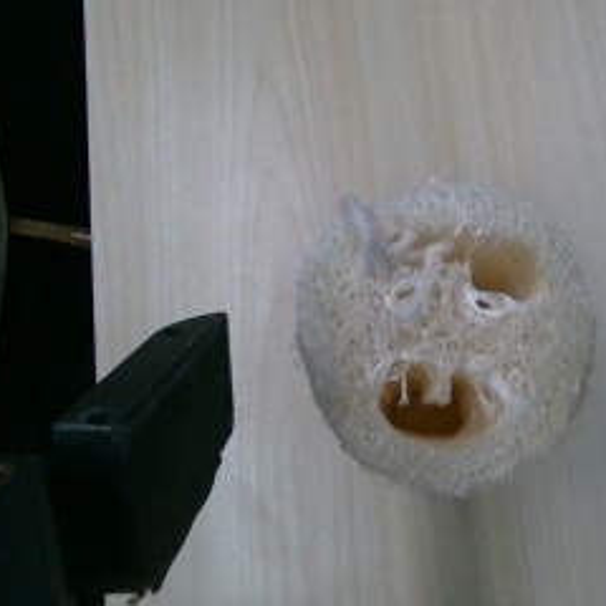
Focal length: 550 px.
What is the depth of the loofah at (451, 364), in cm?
10.4
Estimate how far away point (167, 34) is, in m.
0.213
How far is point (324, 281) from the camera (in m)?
0.103
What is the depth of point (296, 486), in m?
0.182
